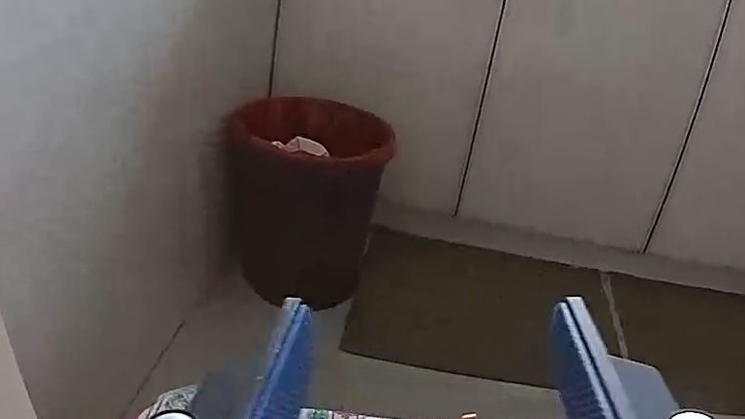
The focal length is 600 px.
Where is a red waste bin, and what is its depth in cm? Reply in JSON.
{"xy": [299, 209], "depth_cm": 88.9}
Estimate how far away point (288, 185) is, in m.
0.868
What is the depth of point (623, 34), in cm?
100.6
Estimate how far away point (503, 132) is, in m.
1.106
